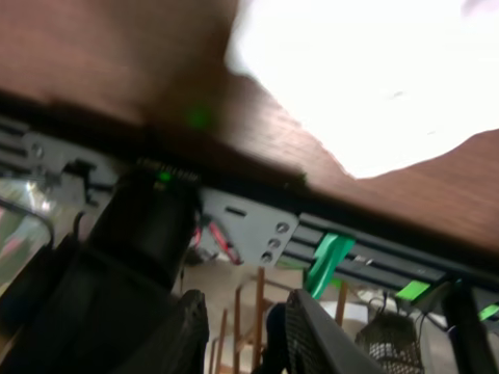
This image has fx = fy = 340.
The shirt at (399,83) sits 153 mm from the gripper's fingertips.
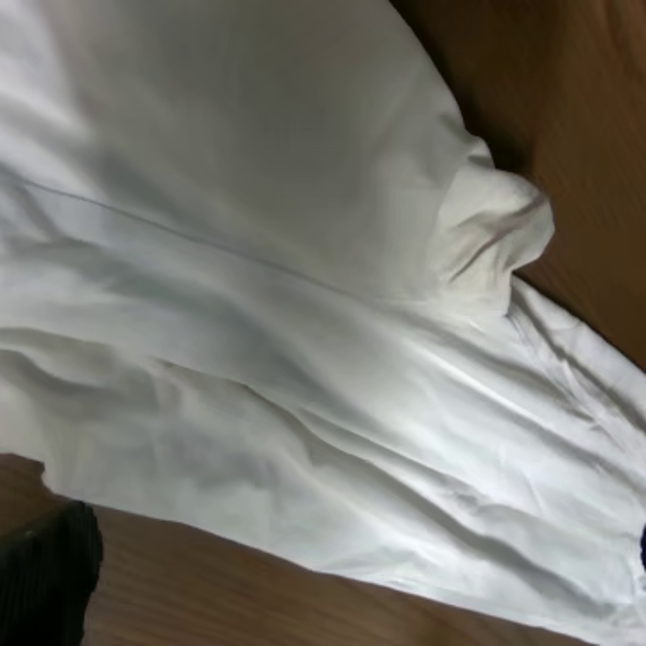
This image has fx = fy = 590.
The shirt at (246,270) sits 141 mm from the gripper's fingertips.
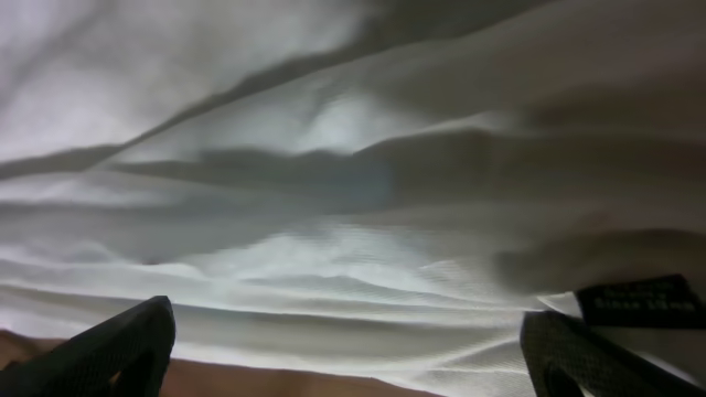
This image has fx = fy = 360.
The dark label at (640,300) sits 72 mm from the gripper's fingertips.
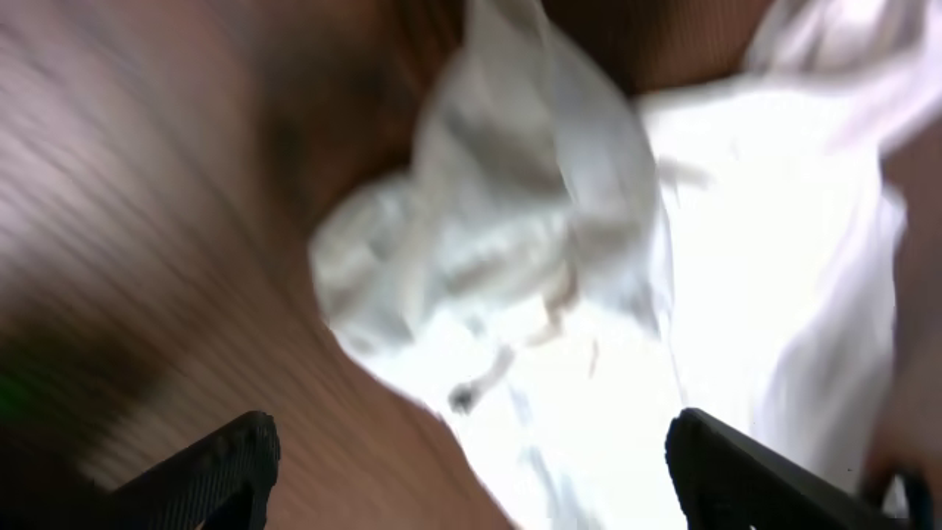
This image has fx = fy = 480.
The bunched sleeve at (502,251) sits 89 mm from the gripper's fingertips.
